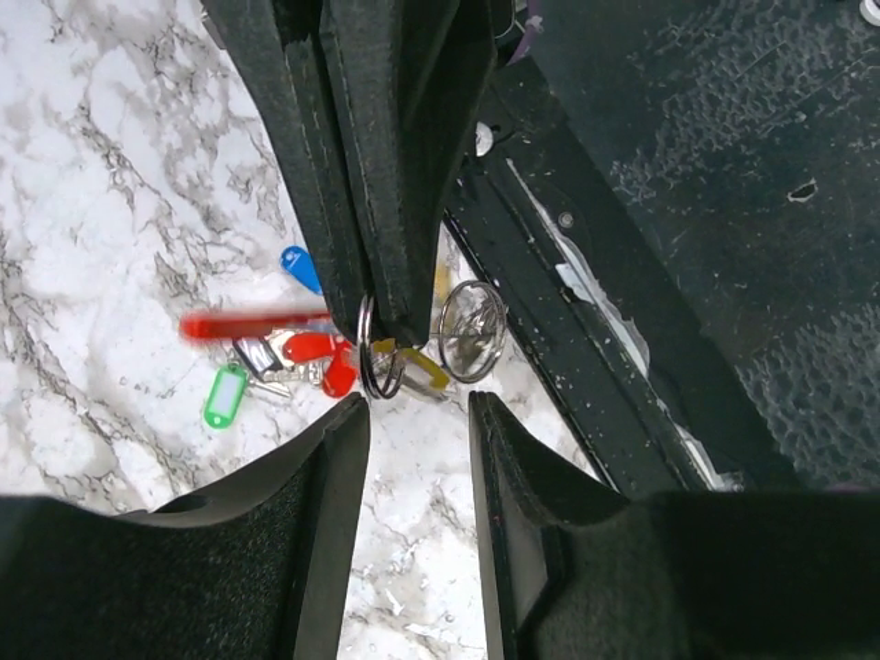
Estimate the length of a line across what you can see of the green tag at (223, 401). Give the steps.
Physical size ≈ 5.2 cm
Edges: (213, 428), (238, 363)
Size in the image = √((238 - 213)² + (428 - 363)²) = 70 px
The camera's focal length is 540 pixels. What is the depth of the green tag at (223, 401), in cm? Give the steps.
Distance = focal length · physical size / size in the image = 540 · 5.2 / 70 = 40.1 cm
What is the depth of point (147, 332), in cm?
40.8
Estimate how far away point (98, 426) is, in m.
0.398
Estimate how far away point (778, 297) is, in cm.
42.1
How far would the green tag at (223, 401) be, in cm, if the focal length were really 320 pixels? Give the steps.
Distance = focal length · physical size / size in the image = 320 · 5.2 / 70 = 23.8 cm
